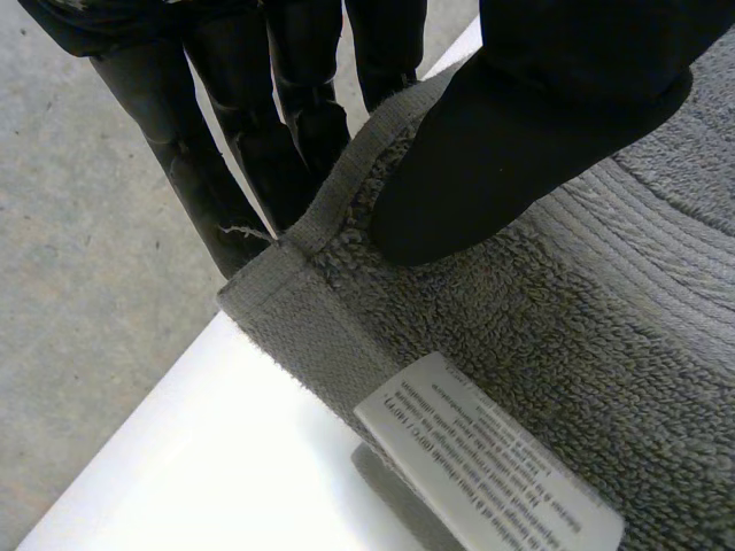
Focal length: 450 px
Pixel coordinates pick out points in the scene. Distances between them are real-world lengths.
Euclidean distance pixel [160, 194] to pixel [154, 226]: 3.6 centimeters.
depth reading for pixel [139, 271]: 48.4 centimeters.
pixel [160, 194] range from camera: 49.1 centimeters.
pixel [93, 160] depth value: 45.6 centimeters.
